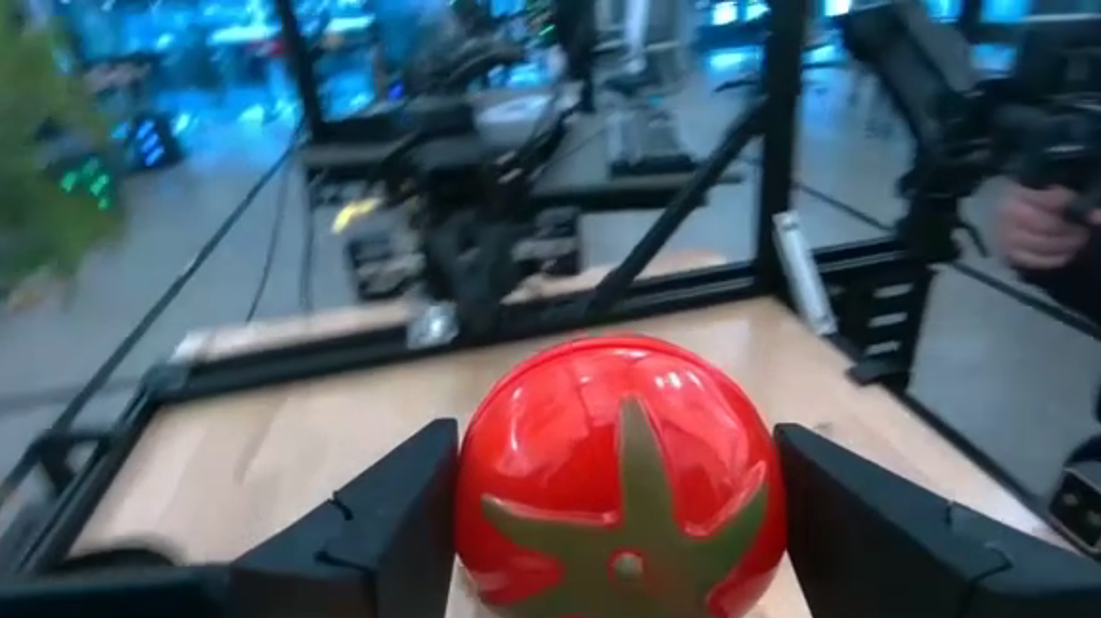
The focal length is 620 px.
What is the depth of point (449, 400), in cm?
63.9
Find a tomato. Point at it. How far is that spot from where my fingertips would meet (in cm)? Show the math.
Where the fingertips would meet: at (635, 459), depth ≈ 11.0 cm
Tomato: at (621, 513), depth ≈ 8.4 cm
Ahead = object depth - fingertip depth = 8.4 - 11.0 = -2.6 cm
Right of the fingertips ≈ -0.4 cm
Down from the fingertips ≈ 0.3 cm
Total distance = √(ahead² + right² + down²) = √((-2.6)² + (-0.4)² + 0.3²) = 2.6 cm
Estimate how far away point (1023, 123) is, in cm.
64.6
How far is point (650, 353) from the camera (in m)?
0.10
